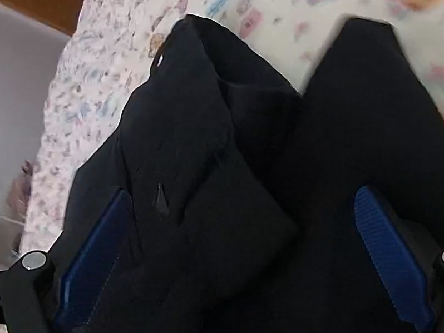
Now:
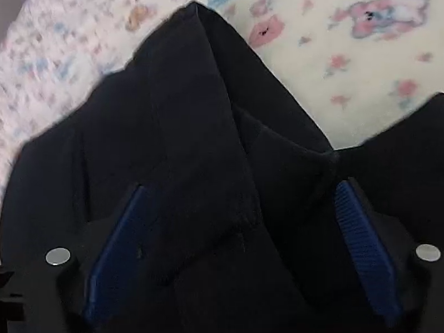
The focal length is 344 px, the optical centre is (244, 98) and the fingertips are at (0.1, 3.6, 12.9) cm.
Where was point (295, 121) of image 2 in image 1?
[268, 79]
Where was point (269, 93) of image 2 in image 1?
[252, 65]
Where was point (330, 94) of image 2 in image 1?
[298, 54]
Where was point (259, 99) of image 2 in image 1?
[244, 70]
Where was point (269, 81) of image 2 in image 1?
[252, 59]
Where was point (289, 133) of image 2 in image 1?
[256, 83]
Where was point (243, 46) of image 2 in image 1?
[234, 40]
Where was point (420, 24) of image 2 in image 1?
out of view
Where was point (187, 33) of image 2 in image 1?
[185, 40]
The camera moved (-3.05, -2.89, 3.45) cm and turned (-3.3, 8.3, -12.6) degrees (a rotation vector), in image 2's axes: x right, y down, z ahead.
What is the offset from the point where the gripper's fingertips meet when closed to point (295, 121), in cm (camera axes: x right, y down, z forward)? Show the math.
Match in image 1: (268, 79)
Lens distortion: small
With the camera's turn undone = (268, 79) rotated by (3.3, -8.3, 12.6) degrees = (224, 59)
Parallax in x = 224 - 295 = -71 px
Pixels from centre = 224 - 244 = -20 px
Depth = (focal length * move right - pixels from centre * move ahead) / parallax = (344 * (-3.05) - (-20) * 3.45) / (-71) = (-1049.2 - (-69)) / (-71) = -980.2 / (-71) = 13.8 cm
Right of the camera = (x - centre x) * depth / focal length = (295 - 244) * 13.8 / 344 = 2.0 cm
Down from the camera = (y - centre y) * depth / focal length = (121 - 98) * 13.8 / 344 = 0.9 cm
Offset = (right, down, depth) - fingertips = (2.0, 0.9, 13.8) - (0.1, 3.6, 12.9) = (1.9, -2.7, 0.9) cm
Would closing now pinch that exact spot? no
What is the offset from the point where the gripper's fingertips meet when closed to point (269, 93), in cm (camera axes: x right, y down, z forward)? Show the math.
Match in image 1: (252, 65)
Lens distortion: small
With the camera's turn undone = (252, 65) rotated by (3.3, -8.3, 12.6) degrees = (212, 42)
Parallax in x = 212 - 269 = -57 px
Pixels from centre = 212 - 244 = -32 px
Depth = (focal length * move right - pixels from centre * move ahead) / parallax = (344 * (-3.05) - (-32) * 3.45) / (-57) = (-1049.2 - (-110.4)) / (-57) = -938.8 / (-57) = 16.5 cm
Right of the camera = (x - centre x) * depth / focal length = (269 - 244) * 16.5 / 344 = 1.2 cm
Down from the camera = (y - centre y) * depth / focal length = (93 - 98) * 16.5 / 344 = -0.2 cm
Offset = (right, down, depth) - fingertips = (1.2, -0.2, 16.5) - (0.1, 3.6, 12.9) = (1.1, -3.8, 3.6) cm
Would closing now pinch that exact spot? no
